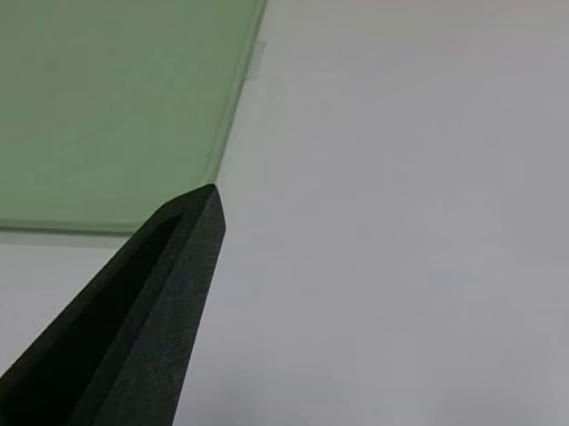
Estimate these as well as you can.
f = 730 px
which is deeper the surface at x=556, y=89 or the surface at x=190, y=305
=> the surface at x=556, y=89
For this photo, is the surface at x=372, y=419 or the surface at x=106, y=382 closer to the camera?
=> the surface at x=106, y=382
distance camera the surface at x=170, y=270
Report lengths in centimetres.
=> 10.1 cm
dist the surface at x=372, y=419 to the surface at x=106, y=382, in centimetres?
=> 20.5 cm
Check whether the distance from the camera to the surface at x=520, y=10 is below 90 cm.
=> yes
is the surface at x=244, y=256 further away than 22 cm from cam
=> yes
